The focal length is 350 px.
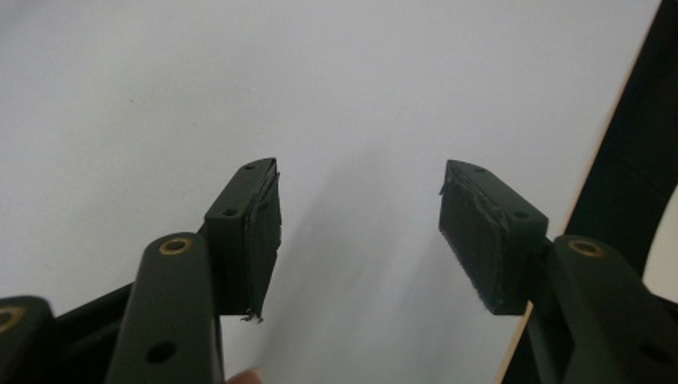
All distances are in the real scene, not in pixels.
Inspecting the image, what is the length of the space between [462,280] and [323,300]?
56mm

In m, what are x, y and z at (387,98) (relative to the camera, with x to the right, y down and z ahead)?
(0.022, -0.043, 0.157)

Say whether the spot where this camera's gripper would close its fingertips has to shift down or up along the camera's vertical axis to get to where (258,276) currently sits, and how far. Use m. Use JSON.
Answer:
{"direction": "down", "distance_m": 0.025}

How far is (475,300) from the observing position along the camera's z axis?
5.40 inches

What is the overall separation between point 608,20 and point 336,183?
0.550 feet

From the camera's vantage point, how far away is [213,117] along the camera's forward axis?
5.86 inches

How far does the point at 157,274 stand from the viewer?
63mm

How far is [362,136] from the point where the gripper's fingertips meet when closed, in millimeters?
48

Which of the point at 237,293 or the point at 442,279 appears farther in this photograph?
the point at 442,279

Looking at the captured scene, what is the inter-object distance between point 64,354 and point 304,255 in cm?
8.3

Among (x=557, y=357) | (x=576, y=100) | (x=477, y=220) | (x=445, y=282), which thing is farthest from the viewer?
(x=576, y=100)

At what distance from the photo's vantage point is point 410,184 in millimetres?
147

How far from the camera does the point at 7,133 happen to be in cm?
14.1

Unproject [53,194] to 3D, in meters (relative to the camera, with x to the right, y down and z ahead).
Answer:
(-0.113, 0.001, 0.136)

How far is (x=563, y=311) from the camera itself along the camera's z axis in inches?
2.51

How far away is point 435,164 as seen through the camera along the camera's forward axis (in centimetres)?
15.1

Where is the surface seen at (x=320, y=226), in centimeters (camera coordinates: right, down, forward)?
(-0.7, 1.4, 14.0)

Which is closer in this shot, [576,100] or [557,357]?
[557,357]

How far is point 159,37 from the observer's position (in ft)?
0.516

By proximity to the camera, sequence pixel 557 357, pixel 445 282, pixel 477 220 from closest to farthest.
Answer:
pixel 557 357
pixel 477 220
pixel 445 282

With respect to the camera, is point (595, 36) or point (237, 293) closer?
point (237, 293)

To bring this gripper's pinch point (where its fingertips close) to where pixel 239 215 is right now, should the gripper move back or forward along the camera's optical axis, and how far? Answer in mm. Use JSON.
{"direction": "back", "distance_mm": 35}

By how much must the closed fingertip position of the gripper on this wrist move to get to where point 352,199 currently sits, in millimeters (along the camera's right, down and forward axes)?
(1, 8, 36)

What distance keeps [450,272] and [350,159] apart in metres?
0.062

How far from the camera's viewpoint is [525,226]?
0.247 ft

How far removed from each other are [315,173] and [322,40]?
0.065m

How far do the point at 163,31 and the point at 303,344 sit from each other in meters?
0.150
